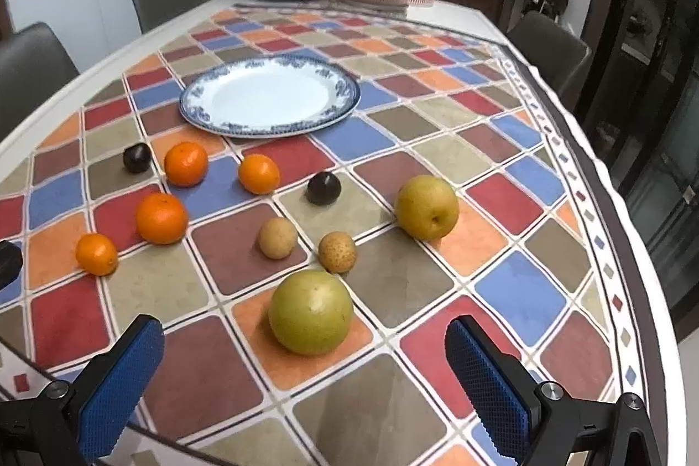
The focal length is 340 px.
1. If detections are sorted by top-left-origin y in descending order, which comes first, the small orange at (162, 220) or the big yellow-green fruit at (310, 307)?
the big yellow-green fruit
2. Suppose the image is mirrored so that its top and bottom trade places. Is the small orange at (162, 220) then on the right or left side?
left
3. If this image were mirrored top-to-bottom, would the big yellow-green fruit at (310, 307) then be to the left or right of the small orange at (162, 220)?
right
